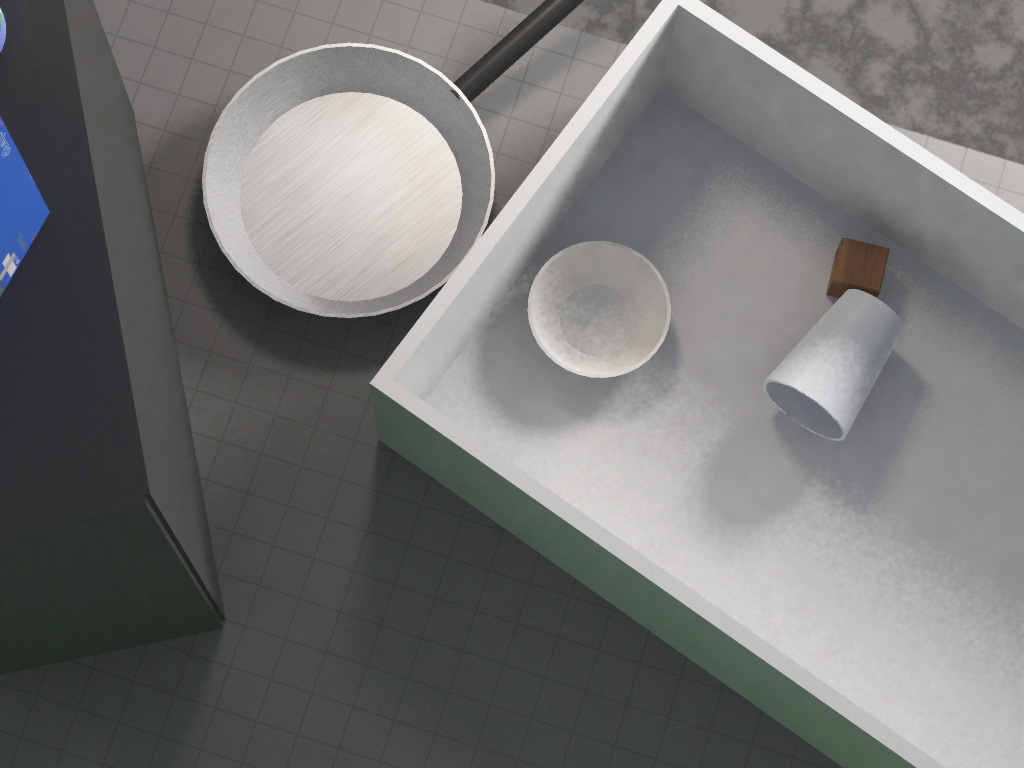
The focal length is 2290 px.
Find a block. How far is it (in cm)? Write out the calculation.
Location: (857, 268)
Edge pixels: (833, 266), (882, 277)
Apparent span = √((882 - 833)² + (277 - 266)²) = 50 px
Real span ≈ 4.1 cm
Depth = focal length × real span / apparent span = 2290 × 4.1 / 50 = 187.8 cm
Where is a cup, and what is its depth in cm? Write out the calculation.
Location: (835, 365)
Edge pixels: (796, 421), (877, 299)
Apparent span = √((877 - 796)² + (421 - 299)²) = 146 px
Real span ≈ 12.2 cm
Depth = focal length × real span / apparent span = 2290 × 12.2 / 146 = 191.4 cm
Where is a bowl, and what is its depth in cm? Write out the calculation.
Location: (599, 309)
Edge pixels: (528, 309), (670, 309)
Apparent span = 670 - 528 = 142 px
Real span ≈ 11.6 cm
Depth = focal length × real span / apparent span = 2290 × 11.6 / 142 = 187.1 cm
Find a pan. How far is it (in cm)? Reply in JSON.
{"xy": [357, 172], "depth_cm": 192.5}
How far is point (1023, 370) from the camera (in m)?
1.892
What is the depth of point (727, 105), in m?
1.895
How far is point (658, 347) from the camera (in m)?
1.853
